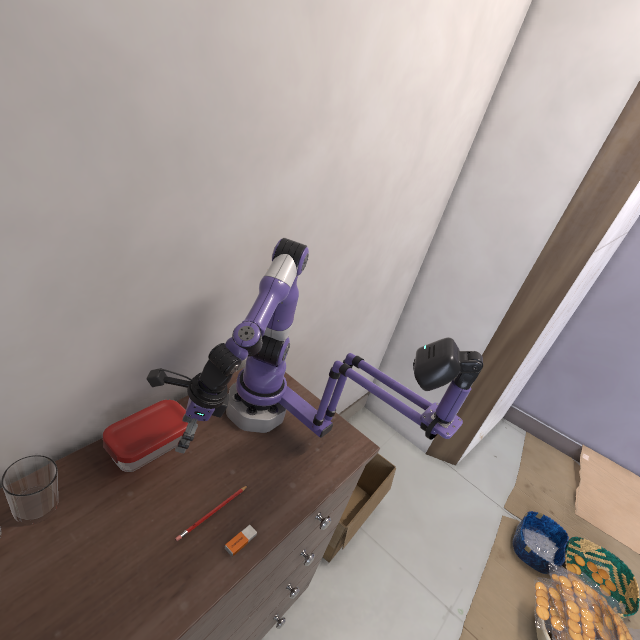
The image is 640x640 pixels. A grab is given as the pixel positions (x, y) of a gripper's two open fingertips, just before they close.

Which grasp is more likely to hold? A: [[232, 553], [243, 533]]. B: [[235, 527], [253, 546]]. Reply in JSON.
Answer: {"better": "B", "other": "too_narrow"}

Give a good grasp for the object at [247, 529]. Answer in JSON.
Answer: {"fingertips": [[232, 530], [250, 549]]}

